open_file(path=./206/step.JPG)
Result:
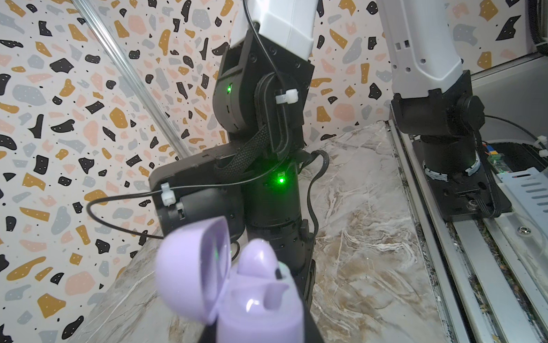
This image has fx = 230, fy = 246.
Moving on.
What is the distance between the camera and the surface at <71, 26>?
0.664 m

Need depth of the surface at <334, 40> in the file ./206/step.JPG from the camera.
0.627 m

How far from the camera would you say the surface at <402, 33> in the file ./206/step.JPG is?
0.281 m

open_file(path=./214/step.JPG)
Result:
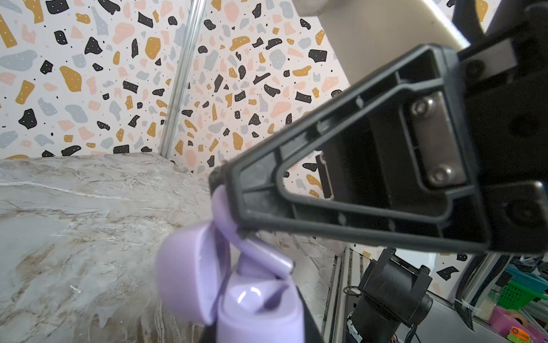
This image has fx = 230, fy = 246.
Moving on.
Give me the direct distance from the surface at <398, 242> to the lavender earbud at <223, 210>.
0.053 m

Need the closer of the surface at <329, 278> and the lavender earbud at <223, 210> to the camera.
The lavender earbud at <223, 210>

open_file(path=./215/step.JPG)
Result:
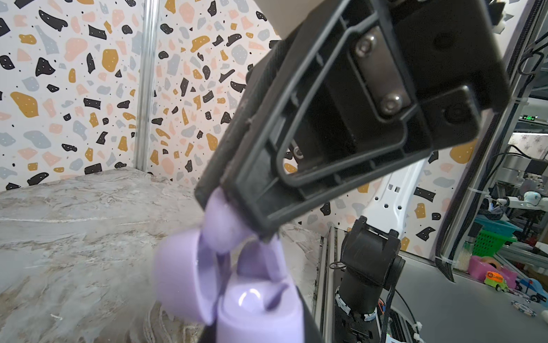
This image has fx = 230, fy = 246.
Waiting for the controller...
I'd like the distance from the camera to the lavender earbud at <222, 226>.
0.059 m

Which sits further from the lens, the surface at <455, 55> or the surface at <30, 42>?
The surface at <30, 42>

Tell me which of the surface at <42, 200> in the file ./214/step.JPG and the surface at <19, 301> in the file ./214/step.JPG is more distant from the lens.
The surface at <42, 200> in the file ./214/step.JPG

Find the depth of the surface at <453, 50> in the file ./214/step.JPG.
0.089 m

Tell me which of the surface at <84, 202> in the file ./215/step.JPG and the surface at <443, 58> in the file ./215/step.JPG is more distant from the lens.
The surface at <84, 202> in the file ./215/step.JPG

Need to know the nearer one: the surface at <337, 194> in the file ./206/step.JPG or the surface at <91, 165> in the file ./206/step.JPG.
The surface at <337, 194> in the file ./206/step.JPG

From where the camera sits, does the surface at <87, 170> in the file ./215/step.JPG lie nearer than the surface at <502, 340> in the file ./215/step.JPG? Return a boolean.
False

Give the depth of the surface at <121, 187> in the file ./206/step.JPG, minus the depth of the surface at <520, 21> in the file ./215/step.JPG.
0.150 m

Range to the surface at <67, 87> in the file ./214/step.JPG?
0.545 m

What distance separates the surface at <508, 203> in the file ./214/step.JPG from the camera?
0.076 m

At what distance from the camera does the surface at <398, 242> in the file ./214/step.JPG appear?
0.074 m

